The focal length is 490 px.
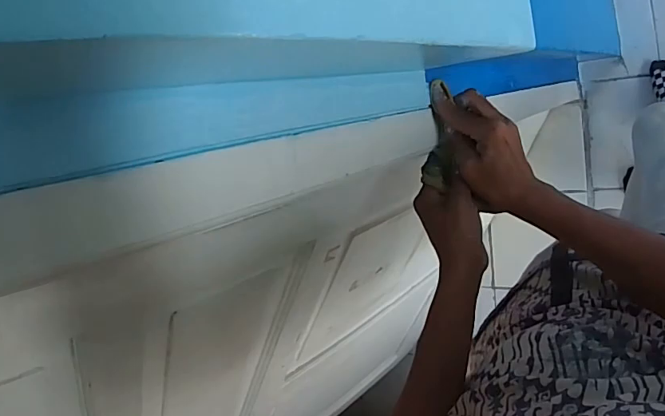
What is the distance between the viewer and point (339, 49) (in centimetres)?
39.6

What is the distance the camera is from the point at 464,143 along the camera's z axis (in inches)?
19.66

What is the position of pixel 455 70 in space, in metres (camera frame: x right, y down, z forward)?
(0.146, -0.162, 0.555)

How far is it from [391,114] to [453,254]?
0.152m

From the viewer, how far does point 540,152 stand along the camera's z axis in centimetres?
127.6

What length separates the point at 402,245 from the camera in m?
0.890

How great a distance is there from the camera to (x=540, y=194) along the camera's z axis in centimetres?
44.9

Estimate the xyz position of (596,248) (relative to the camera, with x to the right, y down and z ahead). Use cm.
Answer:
(24.9, 4.6, 42.2)

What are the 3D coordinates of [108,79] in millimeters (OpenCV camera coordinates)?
(-120, -63, 234)

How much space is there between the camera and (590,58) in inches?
46.53

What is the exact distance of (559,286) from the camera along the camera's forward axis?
1.631 feet

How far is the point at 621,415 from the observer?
0.252 m

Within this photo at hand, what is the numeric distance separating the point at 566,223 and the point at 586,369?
0.497ft

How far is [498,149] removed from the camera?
1.530 ft
